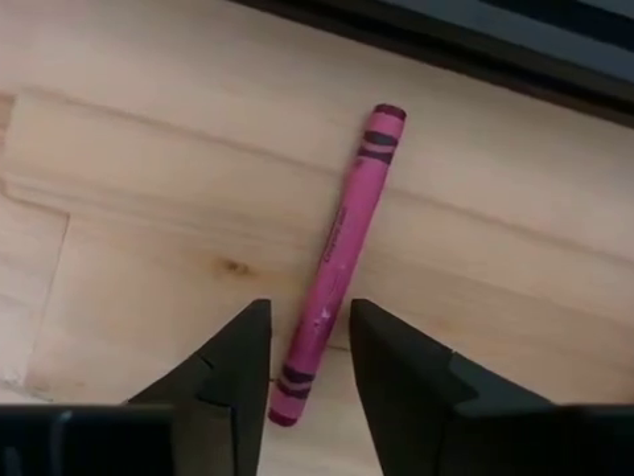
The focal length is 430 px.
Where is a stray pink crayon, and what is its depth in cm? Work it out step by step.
Position in the image: (386, 124)
Edges: (280, 425), (391, 106)
Apparent size = √((391 − 280)² + (425 − 106)²) = 338 px
Physical size ≈ 8.3 cm
Depth = focal length × physical size / apparent size = 430 × 8.3 / 338 = 10.6 cm
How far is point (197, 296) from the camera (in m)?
0.109
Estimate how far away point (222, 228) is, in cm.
10.8
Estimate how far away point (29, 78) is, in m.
0.104
